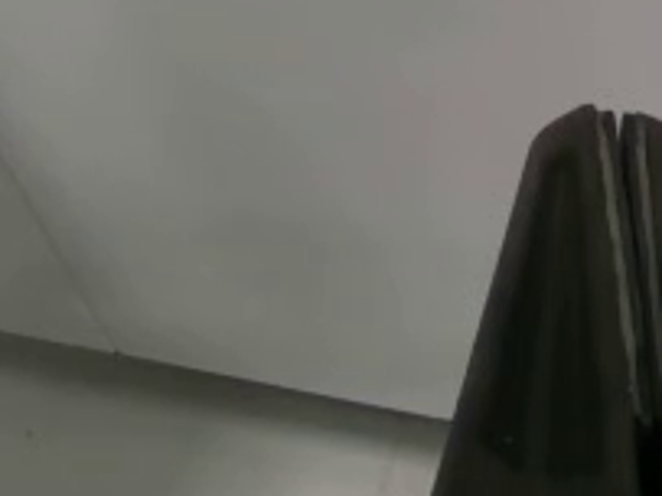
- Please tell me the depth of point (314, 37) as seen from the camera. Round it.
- About 46 centimetres.
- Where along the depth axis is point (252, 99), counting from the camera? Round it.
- About 51 centimetres.
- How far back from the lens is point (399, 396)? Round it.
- About 72 centimetres.
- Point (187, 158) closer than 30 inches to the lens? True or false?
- True.
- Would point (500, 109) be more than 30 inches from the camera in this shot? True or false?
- False.
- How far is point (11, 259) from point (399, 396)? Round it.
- About 26 centimetres.
